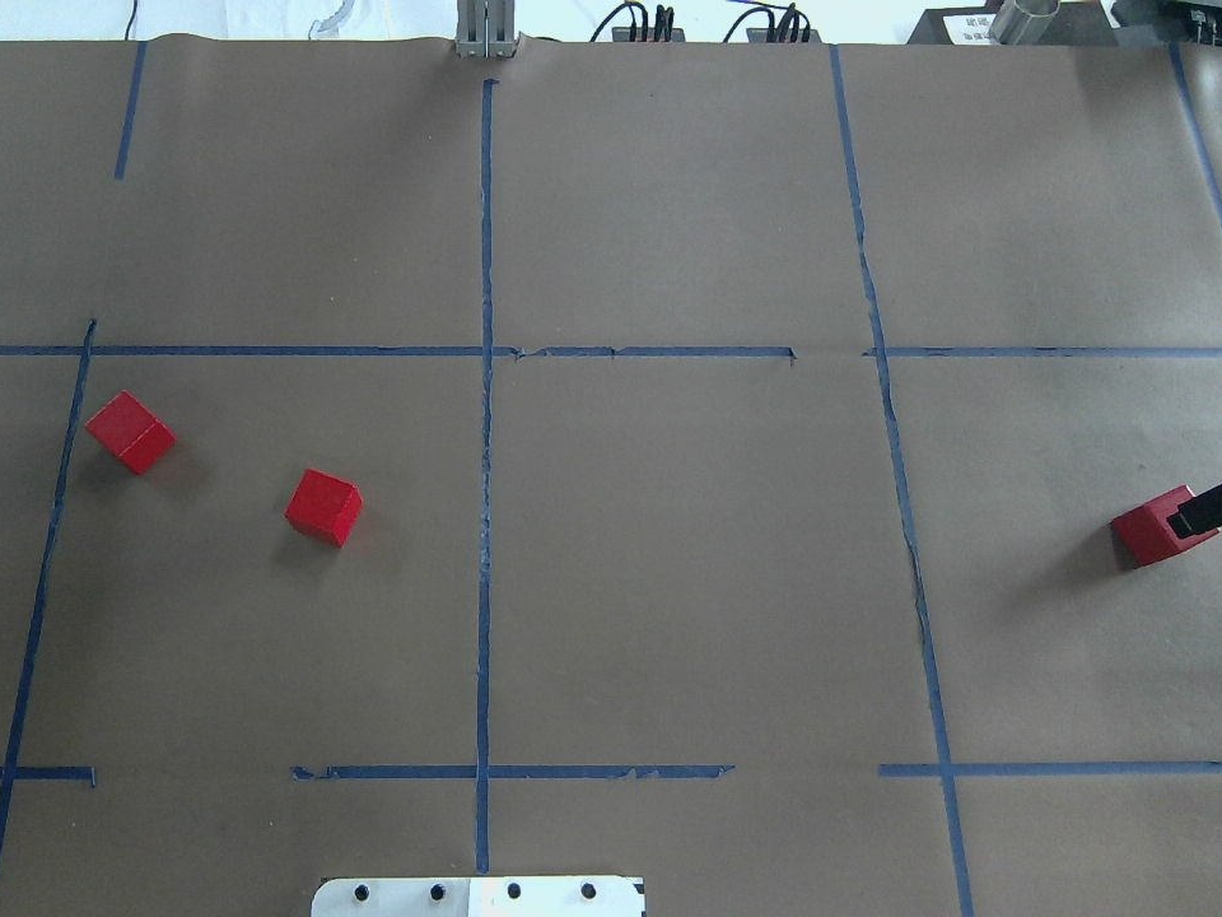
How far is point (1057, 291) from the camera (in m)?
0.933
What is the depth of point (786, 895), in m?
0.725
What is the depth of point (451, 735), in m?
0.766
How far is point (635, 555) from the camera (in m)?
0.822
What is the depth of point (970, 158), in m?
0.984
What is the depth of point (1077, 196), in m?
0.971
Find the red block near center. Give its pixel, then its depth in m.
(323, 506), 0.786 m
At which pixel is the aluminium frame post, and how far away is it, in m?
(484, 29), 0.993 m
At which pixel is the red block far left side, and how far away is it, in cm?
(140, 440), 81.6 cm
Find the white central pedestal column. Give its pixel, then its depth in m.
(371, 895), 0.709 m
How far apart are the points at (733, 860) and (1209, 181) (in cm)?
90.1
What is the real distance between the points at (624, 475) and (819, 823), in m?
0.341
